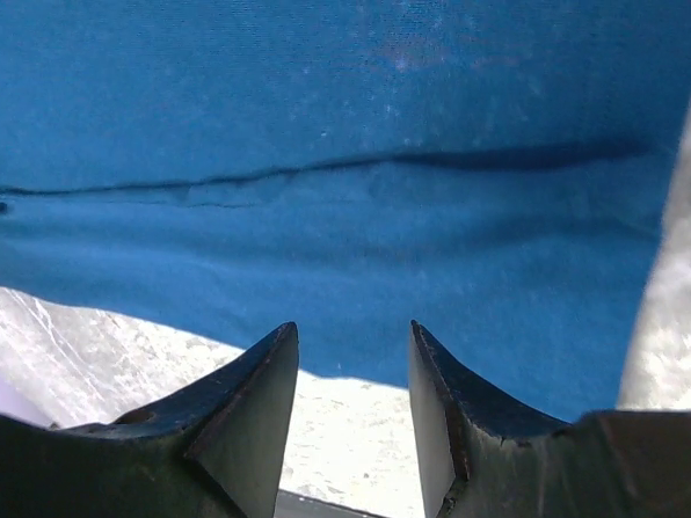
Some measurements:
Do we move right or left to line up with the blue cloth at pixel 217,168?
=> Should be left.
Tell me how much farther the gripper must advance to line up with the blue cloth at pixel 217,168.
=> Around 8.9cm forward.
